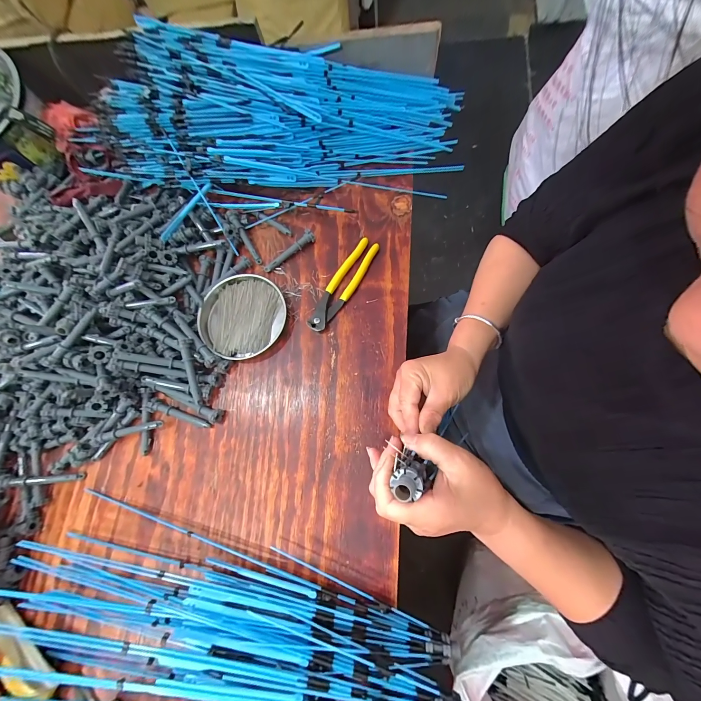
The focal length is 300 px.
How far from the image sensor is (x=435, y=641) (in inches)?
12.49

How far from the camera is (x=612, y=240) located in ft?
0.720

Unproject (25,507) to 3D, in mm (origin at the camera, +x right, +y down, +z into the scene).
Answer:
(-445, 215, 406)

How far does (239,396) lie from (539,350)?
37.9 cm

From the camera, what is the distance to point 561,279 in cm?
26.2

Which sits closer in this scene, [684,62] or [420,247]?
[684,62]

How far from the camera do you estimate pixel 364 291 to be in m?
0.453

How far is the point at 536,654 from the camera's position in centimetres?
52.3

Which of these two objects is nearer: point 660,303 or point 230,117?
point 660,303

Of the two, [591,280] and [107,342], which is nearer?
[591,280]

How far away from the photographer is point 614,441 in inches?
8.19

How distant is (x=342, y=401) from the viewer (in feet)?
1.376

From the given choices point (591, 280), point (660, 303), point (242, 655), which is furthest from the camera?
point (242, 655)

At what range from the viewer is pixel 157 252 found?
1.489 ft

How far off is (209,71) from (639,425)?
65.9 centimetres

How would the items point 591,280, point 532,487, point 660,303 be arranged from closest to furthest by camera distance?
point 660,303 → point 591,280 → point 532,487

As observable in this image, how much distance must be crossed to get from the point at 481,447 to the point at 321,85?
0.638 meters

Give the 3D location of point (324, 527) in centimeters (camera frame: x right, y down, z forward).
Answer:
(-3.3, 22.7, 38.0)

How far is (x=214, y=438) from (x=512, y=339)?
0.402 meters

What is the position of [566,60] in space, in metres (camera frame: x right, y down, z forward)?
(0.515, -0.692, 0.708)

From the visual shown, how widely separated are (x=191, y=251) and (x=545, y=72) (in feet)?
6.882

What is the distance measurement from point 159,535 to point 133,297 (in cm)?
33.3

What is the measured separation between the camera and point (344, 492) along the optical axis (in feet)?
1.280
